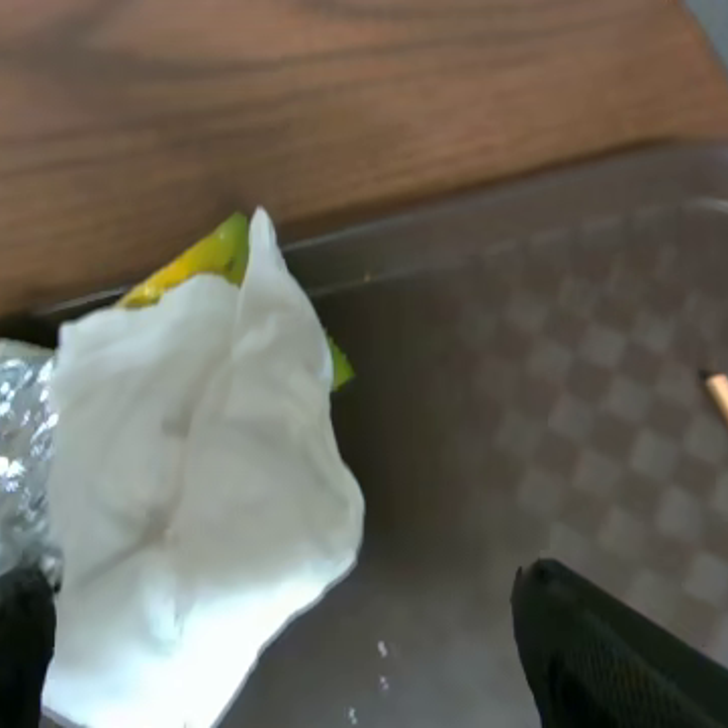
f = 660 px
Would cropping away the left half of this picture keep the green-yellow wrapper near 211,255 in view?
no

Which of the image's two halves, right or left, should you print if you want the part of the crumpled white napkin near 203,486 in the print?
left

